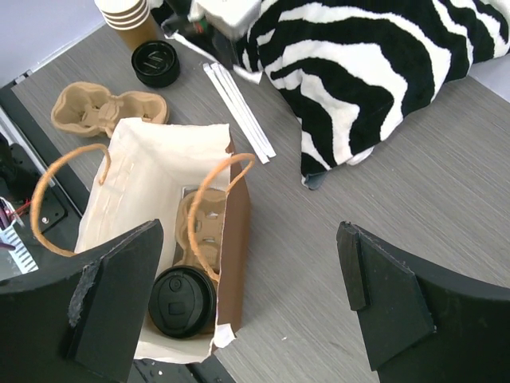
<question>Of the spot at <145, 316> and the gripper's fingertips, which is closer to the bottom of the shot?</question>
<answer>the spot at <145, 316></answer>
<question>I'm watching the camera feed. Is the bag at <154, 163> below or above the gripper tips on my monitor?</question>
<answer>above</answer>
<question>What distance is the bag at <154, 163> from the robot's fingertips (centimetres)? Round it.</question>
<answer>26</answer>
